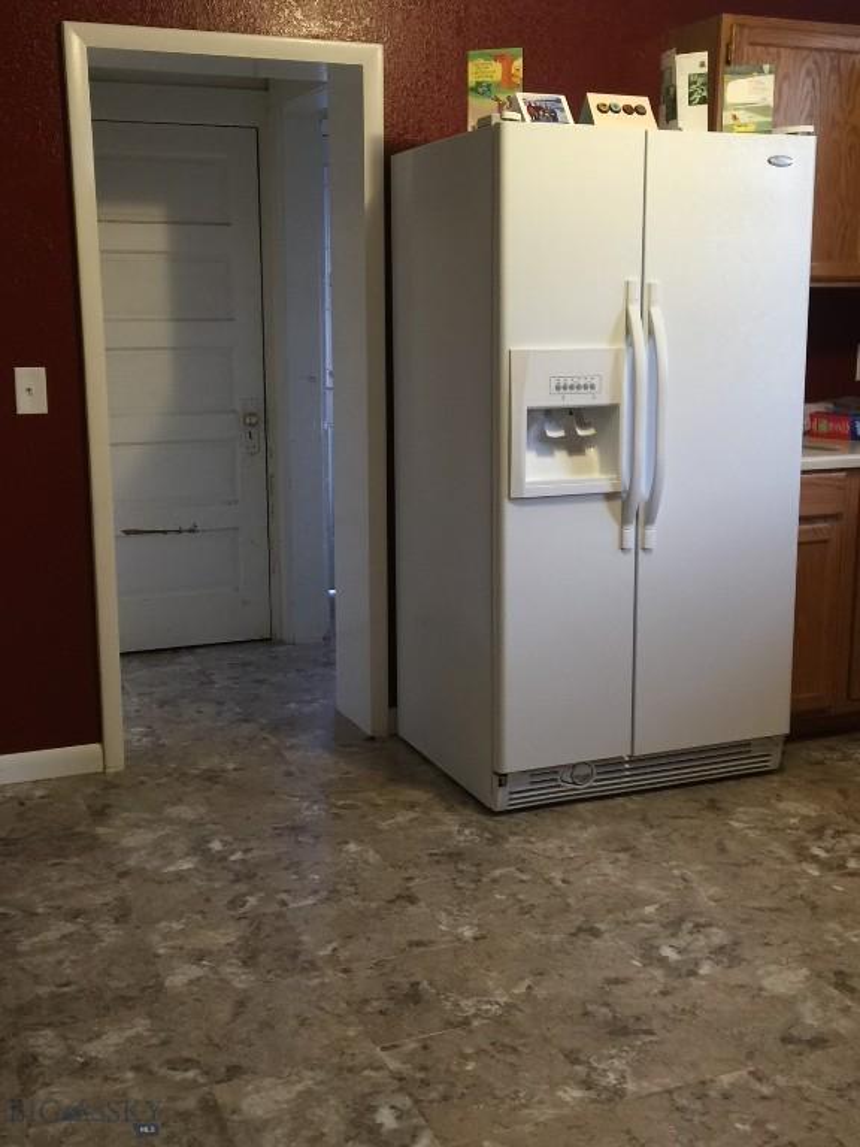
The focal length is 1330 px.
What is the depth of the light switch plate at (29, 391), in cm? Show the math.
Opposite edges: (31, 366), (31, 416)
Real size: about 13.4 cm
Apparent size = 416 - 366 = 50 px
Depth = focal length * real size / apparent size = 1330 * 13.4 / 50 = 356.4 cm
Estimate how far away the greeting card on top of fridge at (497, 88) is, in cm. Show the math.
Opposite edges: (471, 50), (471, 129)
Real size: about 22.4 cm
Apparent size = 129 - 50 = 79 px
Depth = focal length * real size / apparent size = 1330 * 22.4 / 79 = 377.1 cm
